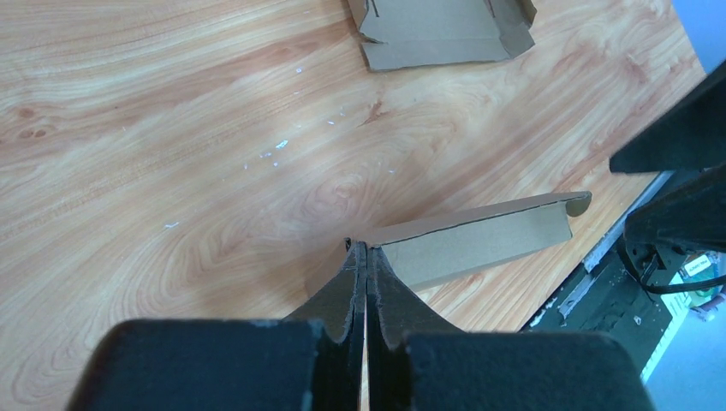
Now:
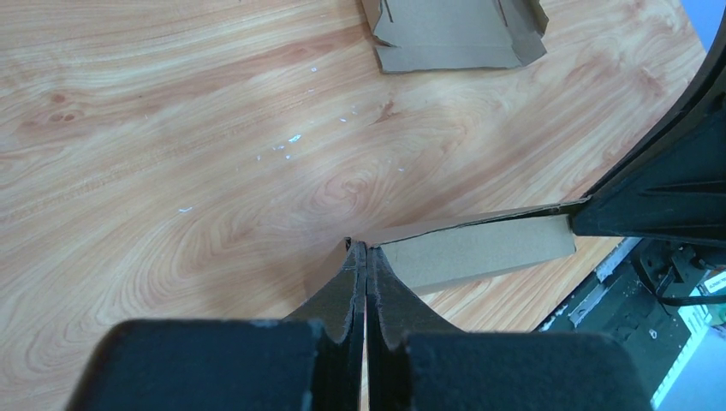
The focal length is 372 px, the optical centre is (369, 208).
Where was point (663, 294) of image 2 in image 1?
[647, 281]
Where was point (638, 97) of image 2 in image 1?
[623, 85]
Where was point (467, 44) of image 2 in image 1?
[455, 37]
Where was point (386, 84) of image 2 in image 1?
[374, 82]
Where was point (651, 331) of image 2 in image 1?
[636, 318]
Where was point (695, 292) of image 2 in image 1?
[676, 276]
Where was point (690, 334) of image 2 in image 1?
[671, 317]
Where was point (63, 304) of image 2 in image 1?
[48, 332]
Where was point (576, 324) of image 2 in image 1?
[565, 315]
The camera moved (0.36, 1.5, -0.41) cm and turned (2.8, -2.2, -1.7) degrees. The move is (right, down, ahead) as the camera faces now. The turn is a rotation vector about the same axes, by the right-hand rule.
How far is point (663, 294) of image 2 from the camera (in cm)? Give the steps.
Match in image 1: (647, 281)
Lens distortion: small
Without the rotation = (647, 281) rotated by (-2.8, 2.2, 1.7) degrees = (671, 311)
Parallax in y = 311 - 294 = 17 px
Pixels from centre = 311 - 208 = 103 px
Depth = (focal length × move down - pixels from centre × move ahead) / parallax = (372 × 1.5 - 103 × (-0.41)) / 17 = (558 - (-42.23)) / 17 = 600.23 / 17 = 35.3 cm
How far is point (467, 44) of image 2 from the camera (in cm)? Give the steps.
Match in image 1: (455, 37)
Lens distortion: small
Without the rotation = (455, 37) rotated by (-2.8, 2.2, 1.7) degrees = (473, 60)
Parallax in y = 60 - 44 = 16 px
Pixels from centre = 60 - 208 = -148 px
Depth = (focal length × move down - pixels from centre × move ahead) / parallax = (372 × 1.5 - (-148) × (-0.41)) / 16 = (558 - 60.68) / 16 = 497.32 / 16 = 31.1 cm
